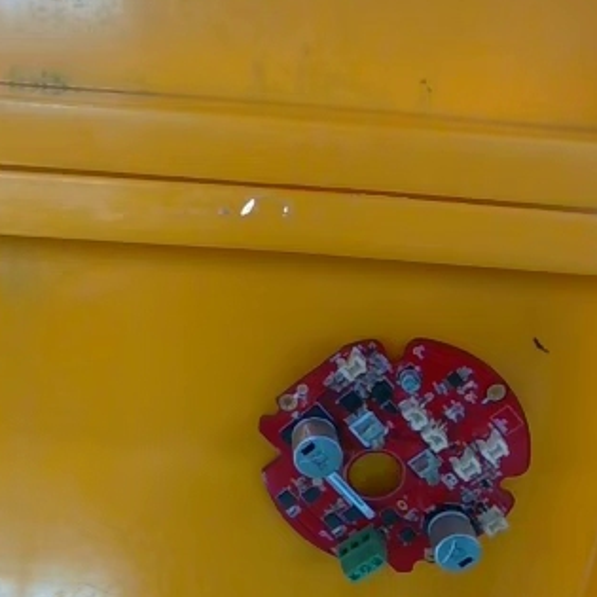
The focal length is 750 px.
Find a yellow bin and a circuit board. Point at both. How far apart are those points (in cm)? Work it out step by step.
Yellow bin: at (48, 175), depth ≈ 17.3 cm
Circuit board: at (450, 427), depth ≈ 25.3 cm
Difference in the image plane ≈ 13.6 cm
Depth difference = 25.3 - 17.3 = 8.0 cm
Straight-line distance = sqrt(difference in the image plane^2 + depth difference^2) = sqrt(13.6^2 + 8.0^2) = 15.8 cm
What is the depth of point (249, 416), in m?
0.26
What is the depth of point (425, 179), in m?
0.18
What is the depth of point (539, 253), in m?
0.18
